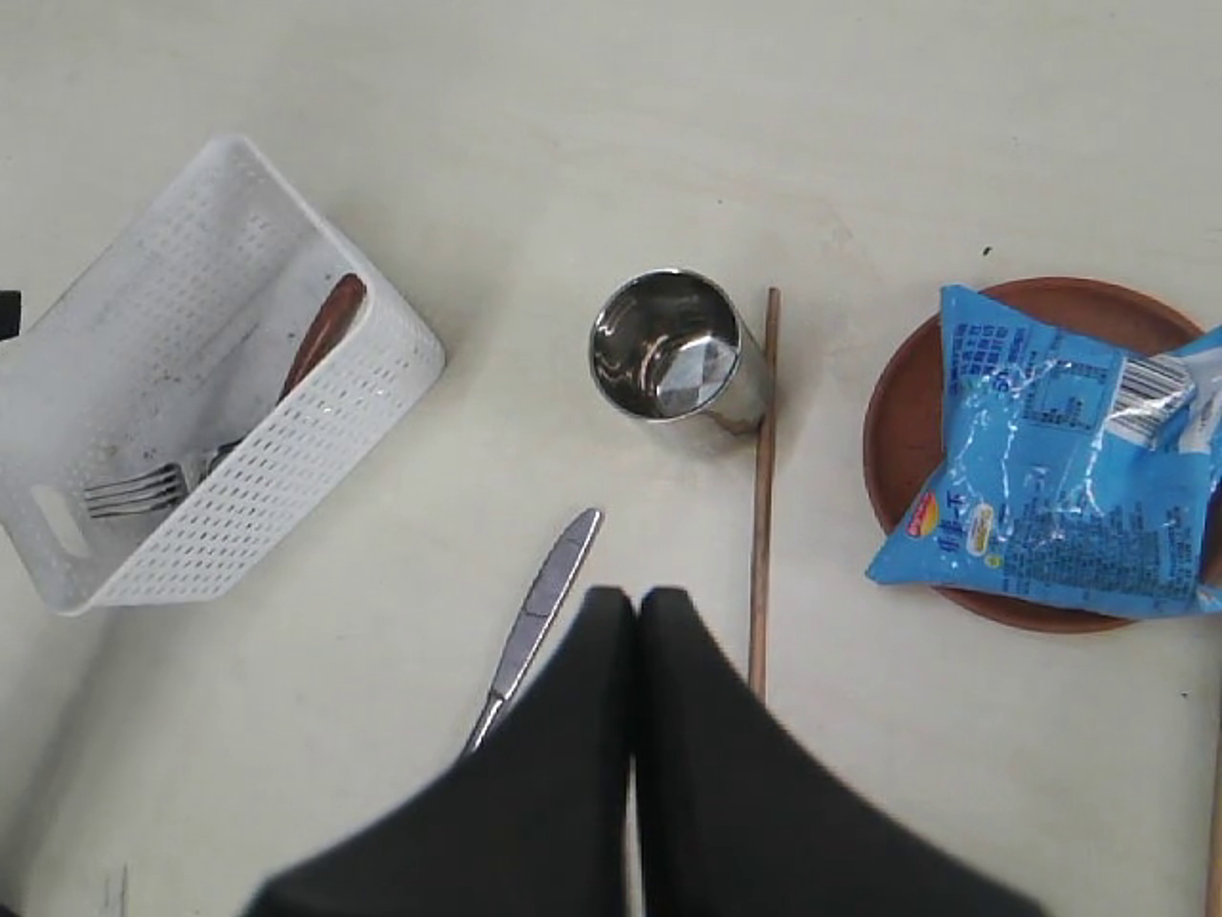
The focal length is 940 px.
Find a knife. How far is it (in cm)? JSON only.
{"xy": [545, 602], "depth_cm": 46.2}
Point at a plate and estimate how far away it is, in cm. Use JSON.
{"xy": [907, 411], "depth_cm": 41.6}
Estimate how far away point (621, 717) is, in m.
0.088
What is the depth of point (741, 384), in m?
0.396
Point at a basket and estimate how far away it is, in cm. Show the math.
Pixel: (289, 480)
Endpoints: (69, 289), (297, 526)
Size in pixels = sqrt((297 - 69)^2 + (526 - 289)^2) = 329 px
Real size: about 16.6 cm
Distance from the camera = focal length * real size / size in pixels = 940 * 16.6 / 329 = 47.4 cm
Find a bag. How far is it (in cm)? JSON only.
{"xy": [1060, 457], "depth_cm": 35.1}
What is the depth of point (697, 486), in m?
0.452
